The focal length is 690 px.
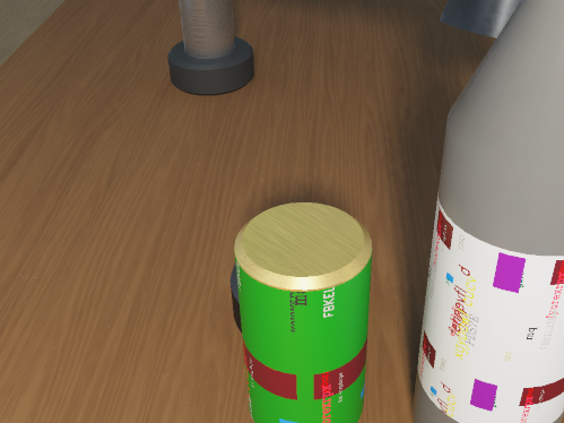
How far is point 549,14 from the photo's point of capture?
0.238 metres

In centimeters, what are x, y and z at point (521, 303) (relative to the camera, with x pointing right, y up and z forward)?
(9.8, -3.8, 28.2)

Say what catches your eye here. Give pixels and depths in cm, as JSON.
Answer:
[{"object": "can", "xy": [304, 321], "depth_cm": 31.5}]

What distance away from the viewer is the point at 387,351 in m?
0.431

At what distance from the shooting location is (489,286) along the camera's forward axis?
0.284 metres

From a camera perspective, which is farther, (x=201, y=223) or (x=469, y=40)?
(x=469, y=40)

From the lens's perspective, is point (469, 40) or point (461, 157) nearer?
point (461, 157)

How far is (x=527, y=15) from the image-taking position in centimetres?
24.5

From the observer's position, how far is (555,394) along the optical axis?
12.58 inches

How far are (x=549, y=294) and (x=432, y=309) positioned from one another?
0.200 ft

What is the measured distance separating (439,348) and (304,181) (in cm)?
28.5

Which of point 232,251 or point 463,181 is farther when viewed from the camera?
point 232,251

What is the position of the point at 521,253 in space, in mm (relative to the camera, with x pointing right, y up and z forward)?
(93, -16, 269)

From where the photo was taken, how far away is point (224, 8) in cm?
70.4

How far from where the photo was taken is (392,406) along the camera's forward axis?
0.396 meters

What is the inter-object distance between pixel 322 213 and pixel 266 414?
0.370 ft

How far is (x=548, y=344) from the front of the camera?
295mm

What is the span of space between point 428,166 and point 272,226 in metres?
0.303
